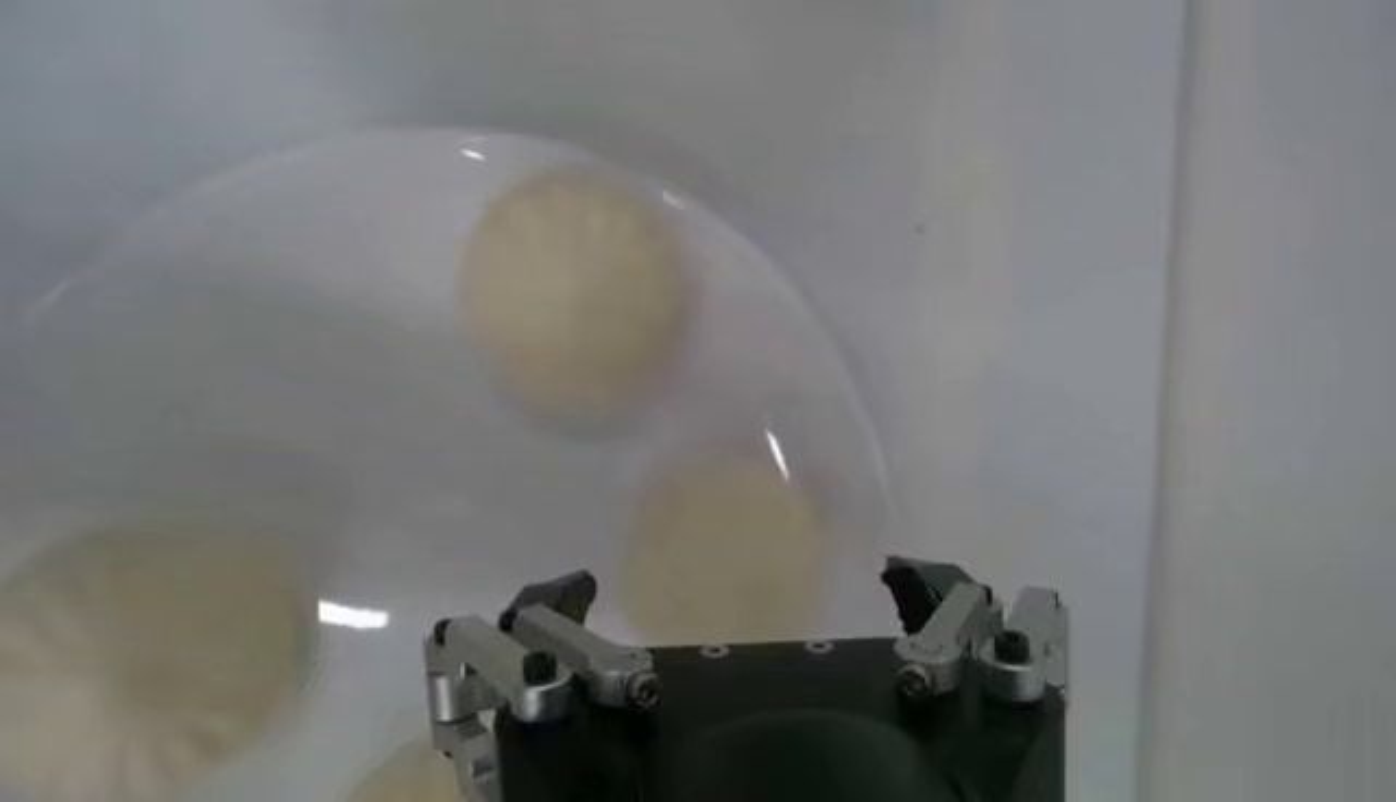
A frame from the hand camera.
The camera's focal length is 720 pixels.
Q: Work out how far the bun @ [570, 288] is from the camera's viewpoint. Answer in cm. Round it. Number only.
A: 28
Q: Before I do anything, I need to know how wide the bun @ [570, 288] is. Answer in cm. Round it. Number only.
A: 8
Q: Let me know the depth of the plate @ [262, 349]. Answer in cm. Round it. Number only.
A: 25
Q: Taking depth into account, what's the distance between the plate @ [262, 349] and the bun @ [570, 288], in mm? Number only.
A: 109
